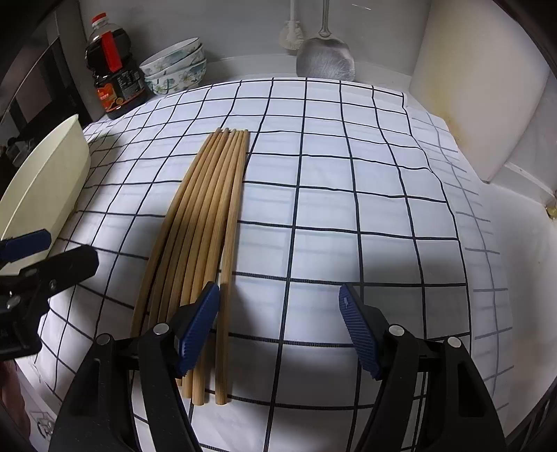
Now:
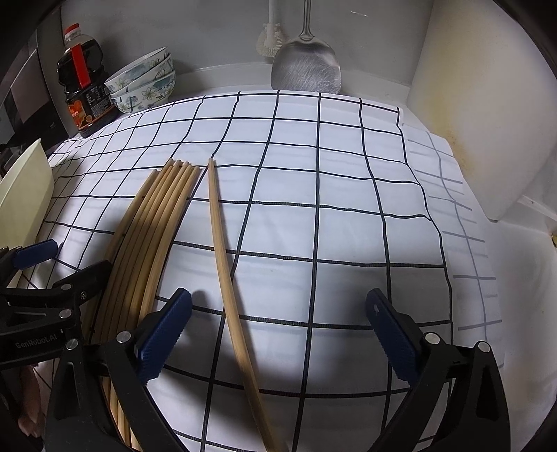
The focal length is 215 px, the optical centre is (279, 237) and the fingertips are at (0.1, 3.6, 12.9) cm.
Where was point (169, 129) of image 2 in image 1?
[213, 105]
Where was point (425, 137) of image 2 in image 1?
[425, 116]
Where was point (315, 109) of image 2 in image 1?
[337, 93]
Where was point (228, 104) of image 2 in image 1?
[264, 87]
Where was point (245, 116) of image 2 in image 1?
[281, 97]
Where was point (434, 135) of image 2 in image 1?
[433, 115]
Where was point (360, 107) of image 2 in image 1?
[372, 92]
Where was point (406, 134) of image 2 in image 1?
[410, 113]
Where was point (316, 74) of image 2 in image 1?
[333, 65]
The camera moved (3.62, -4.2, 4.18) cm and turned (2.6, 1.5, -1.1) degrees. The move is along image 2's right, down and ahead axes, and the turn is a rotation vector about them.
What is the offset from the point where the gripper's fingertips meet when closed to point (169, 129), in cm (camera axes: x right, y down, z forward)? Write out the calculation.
Match in image 1: (213, 105)
Lens distortion: too large to triangulate
Depth ≈ 20.4 cm
Right of the camera ≈ -12.9 cm
Down from the camera ≈ -12.7 cm
Offset = (right, down, depth) - fingertips = (-12.9, -12.7, 20.4) - (0.1, 3.6, 12.9) = (-13.0, -16.3, 7.5) cm
Between the fingers? no
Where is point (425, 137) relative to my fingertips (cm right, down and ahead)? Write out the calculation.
Match in image 1: (425, 116)
Lens distortion: too large to triangulate
Depth ≈ 18.9 cm
Right of the camera ≈ 17.2 cm
Down from the camera ≈ -11.8 cm
Offset = (right, down, depth) - fingertips = (17.2, -11.8, 18.9) - (0.1, 3.6, 12.9) = (17.1, -15.4, 6.0) cm
Between the fingers? no
